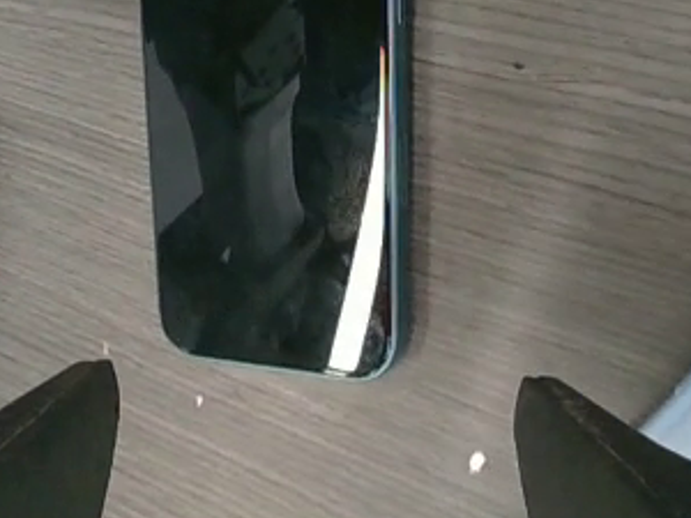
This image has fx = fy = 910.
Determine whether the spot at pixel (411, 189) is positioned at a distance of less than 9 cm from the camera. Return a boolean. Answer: false
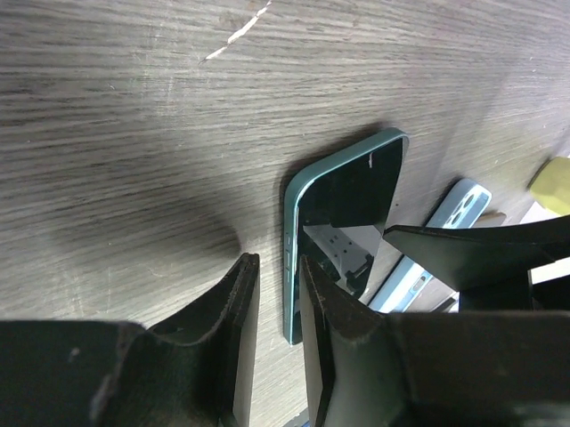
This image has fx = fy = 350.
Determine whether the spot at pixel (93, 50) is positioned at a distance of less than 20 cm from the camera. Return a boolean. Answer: true
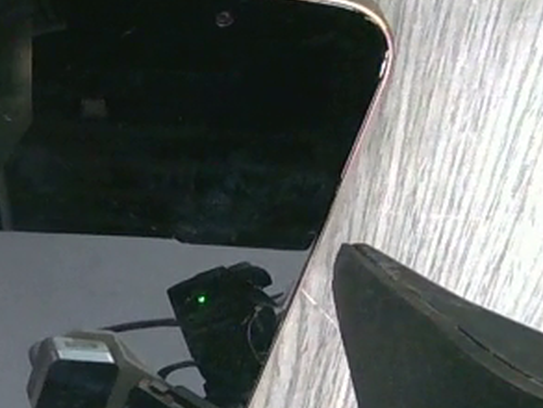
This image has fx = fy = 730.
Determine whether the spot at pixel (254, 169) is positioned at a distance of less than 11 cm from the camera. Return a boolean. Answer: false
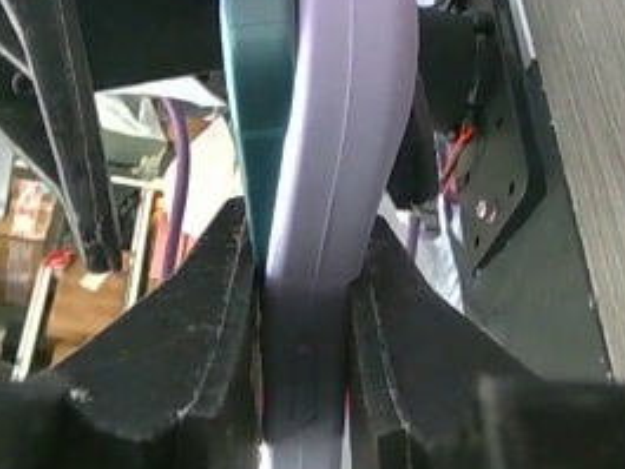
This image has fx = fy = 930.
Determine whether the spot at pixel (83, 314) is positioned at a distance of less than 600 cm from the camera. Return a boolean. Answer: true
